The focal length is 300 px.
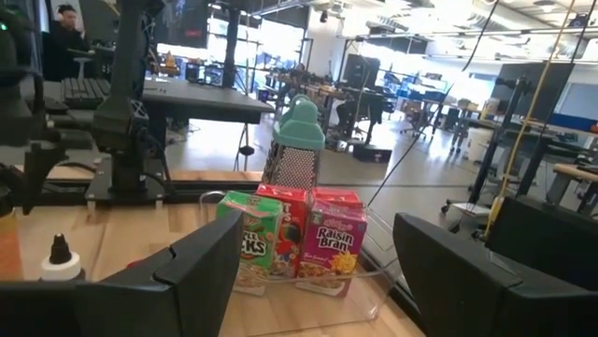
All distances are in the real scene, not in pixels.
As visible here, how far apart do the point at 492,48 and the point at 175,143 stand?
16.513 ft

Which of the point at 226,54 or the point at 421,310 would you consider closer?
the point at 421,310

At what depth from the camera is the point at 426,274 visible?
3.32 inches

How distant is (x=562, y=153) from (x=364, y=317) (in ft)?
9.636

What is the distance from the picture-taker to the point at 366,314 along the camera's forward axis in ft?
1.318

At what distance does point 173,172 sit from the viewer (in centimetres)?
70.6

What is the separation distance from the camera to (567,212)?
6.348 feet

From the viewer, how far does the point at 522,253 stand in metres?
1.978

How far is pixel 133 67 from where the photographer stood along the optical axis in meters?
0.492

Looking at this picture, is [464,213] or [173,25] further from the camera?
[464,213]

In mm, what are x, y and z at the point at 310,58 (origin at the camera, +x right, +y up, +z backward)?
(232, 1795, -4882)

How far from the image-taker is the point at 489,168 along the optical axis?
9.796 ft

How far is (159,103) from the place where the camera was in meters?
0.912

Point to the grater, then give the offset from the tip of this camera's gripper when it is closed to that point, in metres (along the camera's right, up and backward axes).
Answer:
(294, 153), offset (-0.013, 0.045, -0.361)

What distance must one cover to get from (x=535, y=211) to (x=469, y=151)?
317.0cm

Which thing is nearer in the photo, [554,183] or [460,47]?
[554,183]

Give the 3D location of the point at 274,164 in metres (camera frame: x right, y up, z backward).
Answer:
(-0.035, 0.009, -0.479)

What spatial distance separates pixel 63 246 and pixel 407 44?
5511mm
